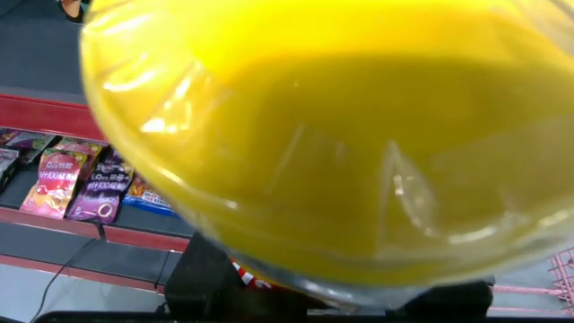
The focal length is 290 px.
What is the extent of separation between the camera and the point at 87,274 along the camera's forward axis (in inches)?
40.66

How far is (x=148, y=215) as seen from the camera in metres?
0.69

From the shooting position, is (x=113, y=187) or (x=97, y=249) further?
(x=97, y=249)

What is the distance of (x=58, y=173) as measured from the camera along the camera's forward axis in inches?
28.60

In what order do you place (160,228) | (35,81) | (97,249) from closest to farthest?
1. (35,81)
2. (160,228)
3. (97,249)

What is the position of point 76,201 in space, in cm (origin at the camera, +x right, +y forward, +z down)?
(-50.1, 70.5, 9.2)

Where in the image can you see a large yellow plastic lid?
(341, 135)

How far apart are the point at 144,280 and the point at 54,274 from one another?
0.36 m

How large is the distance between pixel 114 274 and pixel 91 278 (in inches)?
4.15

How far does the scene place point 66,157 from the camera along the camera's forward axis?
743mm

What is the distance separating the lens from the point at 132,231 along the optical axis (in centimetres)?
67.4

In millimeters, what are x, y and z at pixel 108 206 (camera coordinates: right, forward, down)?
(-416, 690, 102)

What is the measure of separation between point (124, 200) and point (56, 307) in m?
0.67

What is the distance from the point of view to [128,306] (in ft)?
3.38

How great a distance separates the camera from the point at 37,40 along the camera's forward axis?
392mm

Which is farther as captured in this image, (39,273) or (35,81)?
(39,273)

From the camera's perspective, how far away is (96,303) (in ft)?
3.38

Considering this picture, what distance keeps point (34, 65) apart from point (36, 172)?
54.6cm
